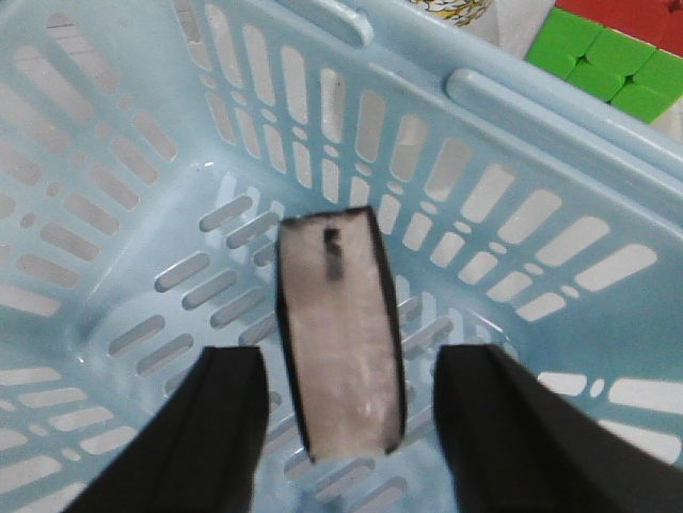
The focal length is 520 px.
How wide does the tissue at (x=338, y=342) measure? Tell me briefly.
It measures about 2.8 cm.
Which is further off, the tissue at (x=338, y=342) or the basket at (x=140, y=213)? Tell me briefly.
The basket is farther.
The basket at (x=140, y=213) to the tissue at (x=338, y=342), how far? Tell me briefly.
About 25.1 cm apart.
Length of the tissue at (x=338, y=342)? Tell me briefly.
I'd guess 5.7 cm.
